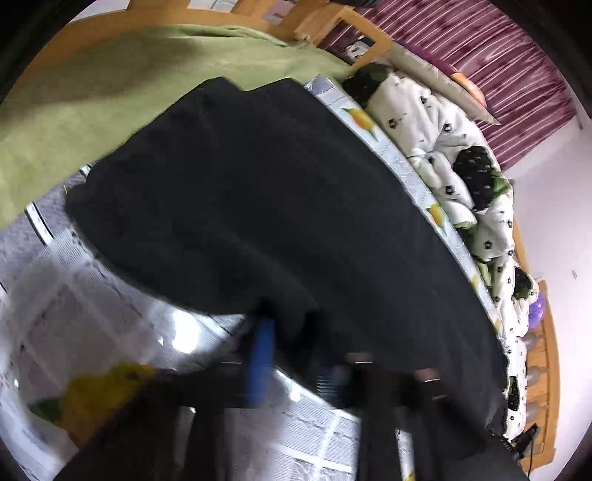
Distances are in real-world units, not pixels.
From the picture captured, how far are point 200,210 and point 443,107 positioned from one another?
0.595 m

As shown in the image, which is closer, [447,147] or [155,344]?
[155,344]

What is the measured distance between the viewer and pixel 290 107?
0.659ft

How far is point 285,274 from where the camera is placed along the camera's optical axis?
13.3 cm

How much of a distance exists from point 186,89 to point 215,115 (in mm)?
61

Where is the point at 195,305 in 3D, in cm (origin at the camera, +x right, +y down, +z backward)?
(-4.5, 2.3, -9.7)

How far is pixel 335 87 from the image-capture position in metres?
0.336

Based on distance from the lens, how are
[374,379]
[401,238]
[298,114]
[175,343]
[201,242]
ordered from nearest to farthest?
[374,379], [175,343], [201,242], [298,114], [401,238]

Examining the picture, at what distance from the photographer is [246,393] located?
57 millimetres

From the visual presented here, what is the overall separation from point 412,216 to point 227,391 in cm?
29.8

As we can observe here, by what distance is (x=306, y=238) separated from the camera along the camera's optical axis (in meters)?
0.154

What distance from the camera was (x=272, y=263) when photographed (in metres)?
0.130

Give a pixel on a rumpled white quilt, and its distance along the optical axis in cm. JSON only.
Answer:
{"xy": [444, 148], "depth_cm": 42.8}

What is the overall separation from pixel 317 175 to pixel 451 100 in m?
0.559

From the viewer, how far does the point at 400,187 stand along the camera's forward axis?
0.930 feet

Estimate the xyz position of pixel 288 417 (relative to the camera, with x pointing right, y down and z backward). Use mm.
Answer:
(-2, 82, -97)

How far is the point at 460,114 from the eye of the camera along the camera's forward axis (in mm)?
370

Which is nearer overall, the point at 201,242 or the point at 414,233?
the point at 201,242

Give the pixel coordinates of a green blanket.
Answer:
(111,93)
